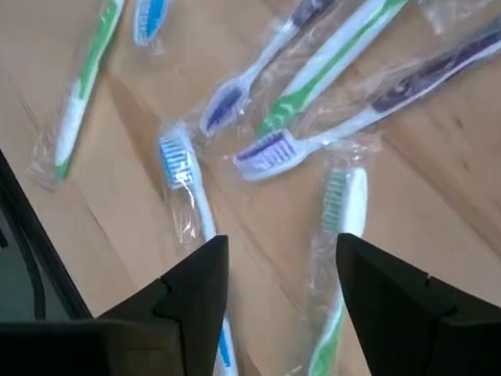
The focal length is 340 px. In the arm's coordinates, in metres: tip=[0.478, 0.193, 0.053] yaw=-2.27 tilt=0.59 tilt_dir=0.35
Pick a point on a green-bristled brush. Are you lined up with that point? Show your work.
Green-bristled brush: at (337, 219)
Going straight down, the gripper lands at: (335, 221)
Gap right in the picture ≈ 0.001 m
Gap up in the picture ≈ 0.001 m
Picture right, in the arm's axes = (cos(yaw), sin(yaw)) = (cos(-2.27), sin(-2.27)) = (-0.644, -0.765)
Picture up, in the arm's axes = (-sin(yaw), cos(yaw)) = (0.765, -0.644)
Move = gap right × picture right + gap up × picture up = 0.001 × (-0.644, -0.765) + 0.001 × (0.765, -0.644) = (0.000, -0.001) m
Goal = tip + move = (0.478, 0.193) + (0.000, -0.001) = (0.478, 0.192) m
Length of the move = √(0.000² + (-0.001)²) = 0.001 m
Lined up (within 0.02 m)? 0.001 < 0.02, so yes
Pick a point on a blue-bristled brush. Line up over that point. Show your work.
Blue-bristled brush: at (184, 162)
Going straight down, the gripper lands at: (335, 221)
Gap right in the picture ≈ -0.077 m
Gap up in the picture ≈ 0.026 m
Picture right, in the arm's axes = (cos(yaw), sin(yaw)) = (cos(-2.27), sin(-2.27)) = (-0.644, -0.765)
Picture up, in the arm's axes = (-sin(yaw), cos(yaw)) = (0.765, -0.644)
Move = gap right × picture right + gap up × picture up = -0.077 × (-0.644, -0.765) + 0.026 × (0.765, -0.644) = (0.069, 0.042) m
Goal = tip + move = (0.478, 0.193) + (0.069, 0.042) = (0.547, 0.235) m
Length of the move = √(0.069² + 0.042²) = 0.081 m
Lined up before the move (within 0.02 m)? 0.081 ≥ 0.02, so no
